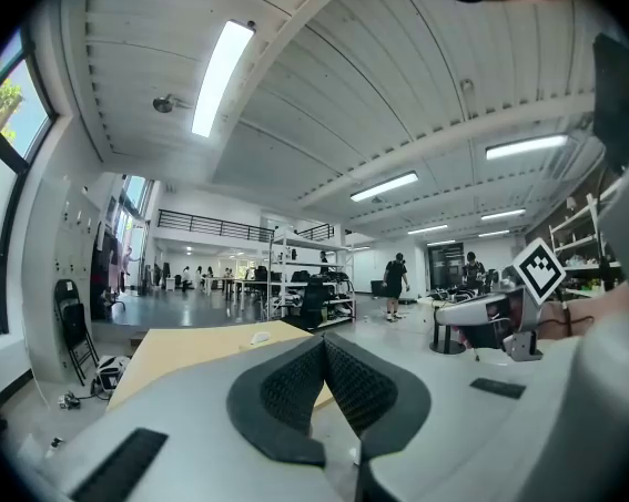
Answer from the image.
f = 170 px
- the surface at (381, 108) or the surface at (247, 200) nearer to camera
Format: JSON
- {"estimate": "surface at (381, 108)"}
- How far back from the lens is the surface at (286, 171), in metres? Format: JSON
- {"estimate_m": 2.56}
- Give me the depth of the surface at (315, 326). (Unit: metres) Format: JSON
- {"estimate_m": 2.24}
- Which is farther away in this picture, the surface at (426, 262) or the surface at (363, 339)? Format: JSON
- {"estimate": "surface at (426, 262)"}
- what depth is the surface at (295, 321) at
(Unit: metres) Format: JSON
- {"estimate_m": 2.30}
